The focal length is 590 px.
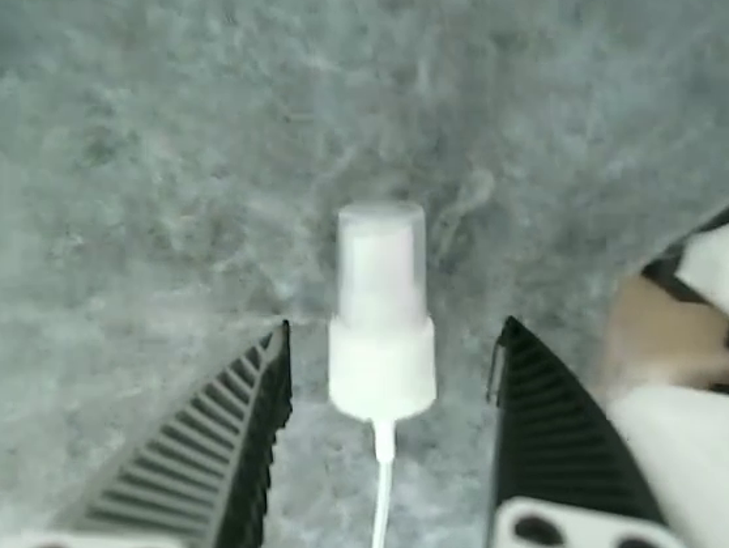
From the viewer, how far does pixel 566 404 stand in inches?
4.03

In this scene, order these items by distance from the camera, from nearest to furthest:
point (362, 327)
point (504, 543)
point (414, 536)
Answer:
point (504, 543) → point (362, 327) → point (414, 536)

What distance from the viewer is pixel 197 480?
0.285ft

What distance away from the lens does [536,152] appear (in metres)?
0.13

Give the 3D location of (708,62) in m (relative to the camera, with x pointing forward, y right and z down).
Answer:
(0.126, 0.072, -0.045)

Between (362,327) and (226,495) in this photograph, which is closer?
(226,495)

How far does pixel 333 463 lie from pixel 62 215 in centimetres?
9.1

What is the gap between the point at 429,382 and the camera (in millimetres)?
131

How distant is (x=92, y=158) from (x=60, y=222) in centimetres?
1.8

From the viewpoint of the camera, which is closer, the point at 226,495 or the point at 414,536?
the point at 226,495

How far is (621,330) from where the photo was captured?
0.14m

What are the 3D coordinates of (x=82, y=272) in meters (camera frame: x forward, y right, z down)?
(0.142, -0.068, 0.000)

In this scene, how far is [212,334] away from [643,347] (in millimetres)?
103

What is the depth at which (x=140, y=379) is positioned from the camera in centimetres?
14.9

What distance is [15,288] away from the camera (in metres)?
0.14

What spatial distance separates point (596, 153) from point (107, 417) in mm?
135

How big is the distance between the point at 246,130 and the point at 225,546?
0.09 metres

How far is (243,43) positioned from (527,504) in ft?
0.35

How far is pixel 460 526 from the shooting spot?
15.6 cm

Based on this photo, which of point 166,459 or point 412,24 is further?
point 412,24

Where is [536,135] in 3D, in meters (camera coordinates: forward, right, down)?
(0.130, 0.038, -0.030)

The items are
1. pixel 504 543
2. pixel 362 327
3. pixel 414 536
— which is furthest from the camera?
pixel 414 536

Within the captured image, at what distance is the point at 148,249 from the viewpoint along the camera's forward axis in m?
0.14
